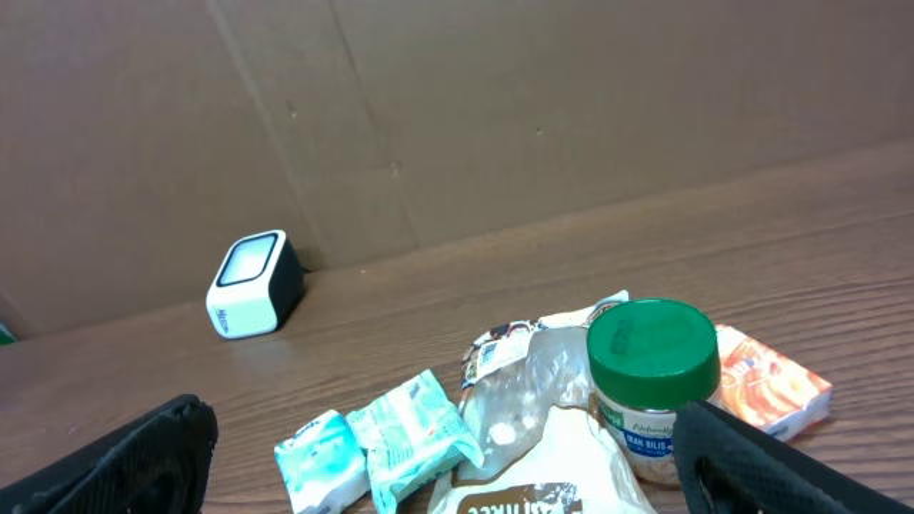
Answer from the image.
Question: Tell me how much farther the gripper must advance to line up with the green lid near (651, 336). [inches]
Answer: 5.2 in along the approach axis.

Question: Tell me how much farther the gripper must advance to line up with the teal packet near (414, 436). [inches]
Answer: 6.2 in along the approach axis.

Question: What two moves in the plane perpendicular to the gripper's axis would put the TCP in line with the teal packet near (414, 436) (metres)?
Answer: Move the gripper 0.026 m left and 0.166 m down.

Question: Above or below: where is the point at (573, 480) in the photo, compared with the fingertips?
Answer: The point at (573, 480) appears below the fingertips in the photo.

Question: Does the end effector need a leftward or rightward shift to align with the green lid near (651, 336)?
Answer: Pretty sure it's right.

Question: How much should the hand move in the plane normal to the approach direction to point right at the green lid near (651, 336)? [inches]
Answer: Aligning the claw with the green lid near (651, 336) in the gripper's frame takes 4.1 in right and 2.7 in down.

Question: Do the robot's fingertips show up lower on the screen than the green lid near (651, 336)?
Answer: Yes.

